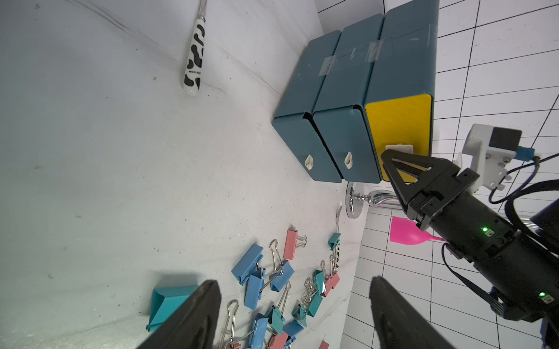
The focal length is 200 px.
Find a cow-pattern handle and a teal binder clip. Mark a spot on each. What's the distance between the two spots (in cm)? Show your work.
Cow-pattern handle: pixel (193, 73), depth: about 20.9 cm
Teal binder clip: pixel (167, 298), depth: about 19.0 cm
Gap in the image plane: about 21.5 cm
Depth gap = 20.9 - 19.0 = 1.9 cm
Straight-line distance = sqrt(gap in the image plane^2 + depth gap^2) = sqrt(21.5^2 + 1.9^2) = 21.6 cm
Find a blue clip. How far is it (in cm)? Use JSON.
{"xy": [245, 267], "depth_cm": 28.3}
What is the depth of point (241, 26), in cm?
27.3
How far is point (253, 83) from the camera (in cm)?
29.8
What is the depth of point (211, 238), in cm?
25.1
